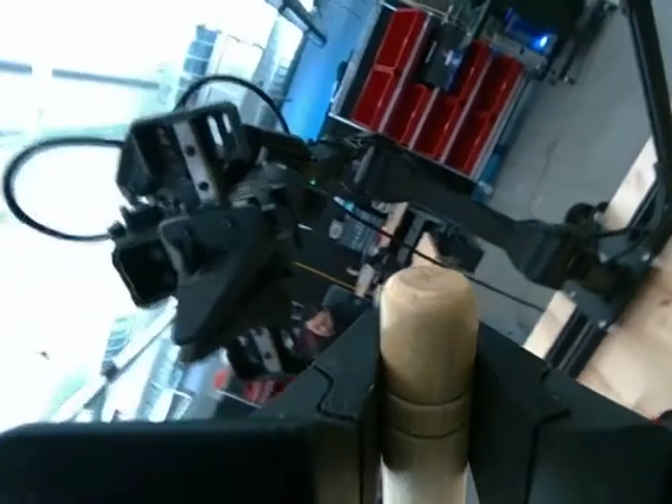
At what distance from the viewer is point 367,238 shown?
5028 mm

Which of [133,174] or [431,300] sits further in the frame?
[133,174]

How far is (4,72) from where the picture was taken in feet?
8.597

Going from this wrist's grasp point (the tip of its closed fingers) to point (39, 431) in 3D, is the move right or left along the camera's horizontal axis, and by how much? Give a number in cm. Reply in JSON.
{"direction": "left", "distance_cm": 4.4}

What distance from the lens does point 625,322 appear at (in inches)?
22.92

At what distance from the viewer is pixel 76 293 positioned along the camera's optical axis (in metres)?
4.008

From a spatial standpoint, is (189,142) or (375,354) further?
(189,142)

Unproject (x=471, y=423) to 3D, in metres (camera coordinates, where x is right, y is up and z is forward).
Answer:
(0.026, -0.032, 0.083)

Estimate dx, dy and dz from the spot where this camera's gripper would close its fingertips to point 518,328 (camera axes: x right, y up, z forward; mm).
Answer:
(1092, -444, 2551)

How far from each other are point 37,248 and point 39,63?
1328 mm

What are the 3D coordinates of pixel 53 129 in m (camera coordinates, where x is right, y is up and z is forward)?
(-1.817, 0.793, 3.100)

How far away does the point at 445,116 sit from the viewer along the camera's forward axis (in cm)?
451.4

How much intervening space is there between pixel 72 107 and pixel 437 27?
3249 mm

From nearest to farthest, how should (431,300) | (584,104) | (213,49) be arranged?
(431,300) < (584,104) < (213,49)

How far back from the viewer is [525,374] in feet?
0.225

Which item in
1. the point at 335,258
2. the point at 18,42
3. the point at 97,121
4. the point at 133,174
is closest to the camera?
the point at 133,174

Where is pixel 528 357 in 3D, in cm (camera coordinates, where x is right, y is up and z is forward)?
(3.3, -1.8, 7.5)

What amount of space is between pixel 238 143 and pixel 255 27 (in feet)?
15.733

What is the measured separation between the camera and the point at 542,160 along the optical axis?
3461mm

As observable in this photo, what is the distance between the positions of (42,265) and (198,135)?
3.928 metres

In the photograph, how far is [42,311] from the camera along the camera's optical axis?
148.48 inches

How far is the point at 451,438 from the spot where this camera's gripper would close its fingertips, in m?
0.030

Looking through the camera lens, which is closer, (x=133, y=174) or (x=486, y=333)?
(x=486, y=333)

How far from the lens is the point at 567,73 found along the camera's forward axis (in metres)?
3.686

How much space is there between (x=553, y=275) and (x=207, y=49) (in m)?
4.194

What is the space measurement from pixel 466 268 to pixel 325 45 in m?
3.605

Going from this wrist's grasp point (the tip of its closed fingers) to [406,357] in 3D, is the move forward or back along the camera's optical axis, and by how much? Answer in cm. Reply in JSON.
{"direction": "back", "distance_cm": 3.0}
